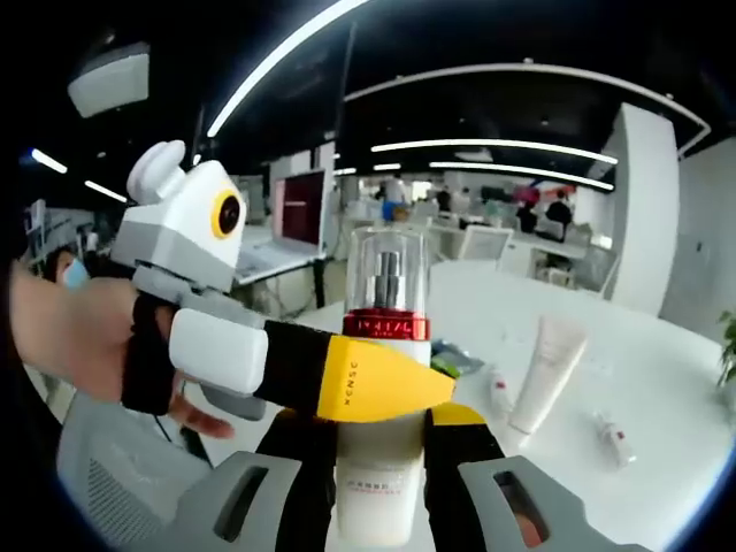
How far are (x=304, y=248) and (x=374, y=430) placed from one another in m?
0.671

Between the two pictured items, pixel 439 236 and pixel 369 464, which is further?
pixel 439 236

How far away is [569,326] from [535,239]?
281.6 centimetres

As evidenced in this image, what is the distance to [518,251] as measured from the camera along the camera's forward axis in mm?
2084

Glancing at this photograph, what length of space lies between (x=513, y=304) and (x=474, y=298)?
132mm

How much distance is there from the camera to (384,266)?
0.332 ft

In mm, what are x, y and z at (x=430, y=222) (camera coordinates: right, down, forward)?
(578, -795, 2823)

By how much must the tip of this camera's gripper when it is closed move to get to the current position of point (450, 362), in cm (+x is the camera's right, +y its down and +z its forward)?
(11.6, 8.4, 30.4)

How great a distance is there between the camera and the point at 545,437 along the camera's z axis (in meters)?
0.243

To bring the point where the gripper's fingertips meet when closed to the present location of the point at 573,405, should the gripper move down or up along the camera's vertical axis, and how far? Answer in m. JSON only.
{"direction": "down", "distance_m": 0.145}

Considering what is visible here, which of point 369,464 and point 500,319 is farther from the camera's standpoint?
point 500,319

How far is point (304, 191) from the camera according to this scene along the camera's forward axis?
66.4 centimetres

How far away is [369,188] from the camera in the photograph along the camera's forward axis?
4733mm

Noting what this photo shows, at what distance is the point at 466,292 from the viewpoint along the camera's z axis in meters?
0.780

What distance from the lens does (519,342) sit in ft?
1.607

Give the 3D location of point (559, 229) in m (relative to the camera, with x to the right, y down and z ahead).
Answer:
(2.593, -0.869, 2.819)

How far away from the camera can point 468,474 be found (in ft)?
0.160

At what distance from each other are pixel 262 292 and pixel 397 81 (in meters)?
3.059

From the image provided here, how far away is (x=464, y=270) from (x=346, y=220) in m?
2.971

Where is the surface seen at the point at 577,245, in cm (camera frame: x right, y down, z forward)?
(271.6, -60.1, 255.8)

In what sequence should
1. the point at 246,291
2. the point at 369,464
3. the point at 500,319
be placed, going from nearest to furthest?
the point at 369,464 → the point at 500,319 → the point at 246,291

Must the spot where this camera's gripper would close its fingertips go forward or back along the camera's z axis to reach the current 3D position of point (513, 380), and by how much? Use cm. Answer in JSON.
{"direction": "forward", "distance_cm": 24.8}

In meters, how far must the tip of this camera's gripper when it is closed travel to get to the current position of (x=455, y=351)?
0.374

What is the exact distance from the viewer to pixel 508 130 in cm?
315.4

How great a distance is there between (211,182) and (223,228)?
0.027 m

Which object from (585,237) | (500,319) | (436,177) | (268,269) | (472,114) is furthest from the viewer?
(436,177)

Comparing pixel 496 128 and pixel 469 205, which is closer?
pixel 496 128
